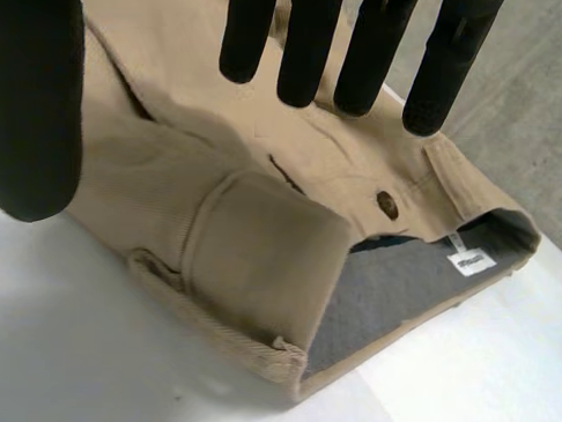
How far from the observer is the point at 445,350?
24.0cm

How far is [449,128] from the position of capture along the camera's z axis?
0.673 metres

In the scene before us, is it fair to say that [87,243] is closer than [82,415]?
No

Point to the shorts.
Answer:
(230, 228)

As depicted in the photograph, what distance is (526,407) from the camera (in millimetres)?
250

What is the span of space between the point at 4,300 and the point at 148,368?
0.052 meters

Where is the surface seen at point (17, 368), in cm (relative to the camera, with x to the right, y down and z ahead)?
(-7.9, 4.7, 13.3)

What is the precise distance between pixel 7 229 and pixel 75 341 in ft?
0.164

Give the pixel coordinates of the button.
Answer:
(386, 205)

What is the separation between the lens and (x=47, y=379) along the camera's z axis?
0.442 ft

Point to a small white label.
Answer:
(470,260)

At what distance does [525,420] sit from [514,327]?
7.1 centimetres

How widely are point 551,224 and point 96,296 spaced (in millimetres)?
611

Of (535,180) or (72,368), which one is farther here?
(535,180)

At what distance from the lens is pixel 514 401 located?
9.69 inches

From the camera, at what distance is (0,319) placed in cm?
13.9

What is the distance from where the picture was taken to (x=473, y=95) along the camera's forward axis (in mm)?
651

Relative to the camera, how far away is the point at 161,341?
162 mm

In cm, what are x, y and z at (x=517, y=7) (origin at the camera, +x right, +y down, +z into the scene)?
(31.3, -27.0, 60.9)

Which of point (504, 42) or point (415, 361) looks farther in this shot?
point (504, 42)
